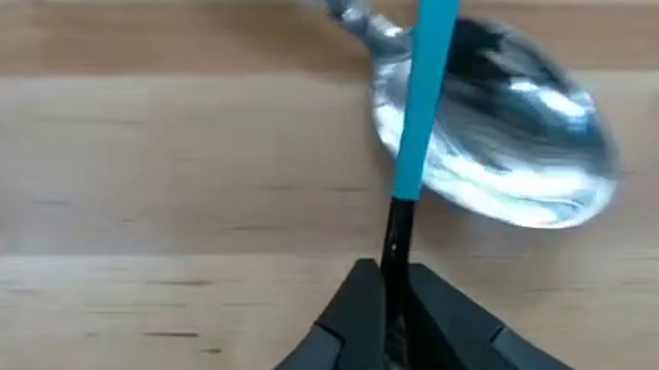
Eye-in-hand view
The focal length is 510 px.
Which is more close to camera, point (213, 25) or point (377, 361)?
point (377, 361)

Next, the distance between point (94, 327) and point (158, 141). (in meters) Digits only.
0.051

camera to point (94, 327) distance pls
(in meters) Digits only.
0.131

I'd like the distance from the camera to point (274, 220). (in meters) Digits only.
0.127

